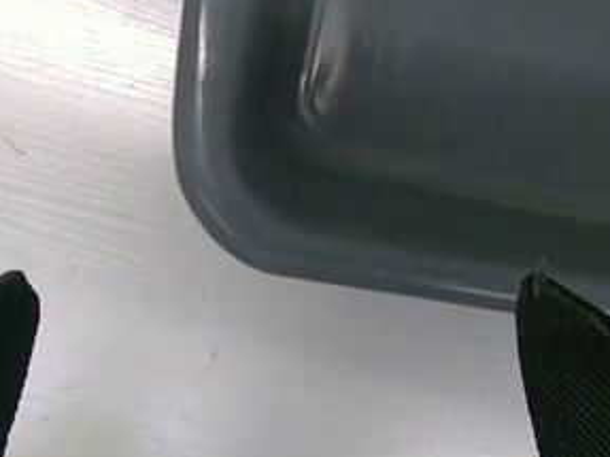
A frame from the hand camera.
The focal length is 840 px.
Input: Which sits closer to the camera, the surface at (x=315, y=239) or the surface at (x=54, y=141), in this frame? Answer in a sentence.
Output: Of the surface at (x=315, y=239) and the surface at (x=54, y=141), the camera is closer to the surface at (x=315, y=239).
Input: How far off is the surface at (x=545, y=424) from the surface at (x=315, y=239)? Answer in a sentence.
Output: The vector from the surface at (x=315, y=239) to the surface at (x=545, y=424) has a length of 6.5 inches.
Input: Is the surface at (x=557, y=188) nearer than 12 inches to the camera or not?
Output: no
Input: Is the surface at (x=432, y=222) at a shallower depth than the surface at (x=35, y=181)?
Output: yes
Input: Please report the distance between the lens and the surface at (x=66, y=445). Tell me briefly.
Output: The camera depth at the surface at (x=66, y=445) is 17.5 inches.
Input: From the camera's point of view, is the surface at (x=545, y=424) more than 2.5 inches away?
Output: yes
Input: Any idea how far the surface at (x=66, y=445) is from the surface at (x=35, y=181)? Answer in a sentence.
Output: Measured point to point, the surface at (x=66, y=445) and the surface at (x=35, y=181) are 5.5 inches apart.
Input: How long would a straight line from the surface at (x=54, y=141) to the surface at (x=557, y=188) be? Answer in a sentence.
Output: As the crow flies, the surface at (x=54, y=141) to the surface at (x=557, y=188) is 10.2 inches.
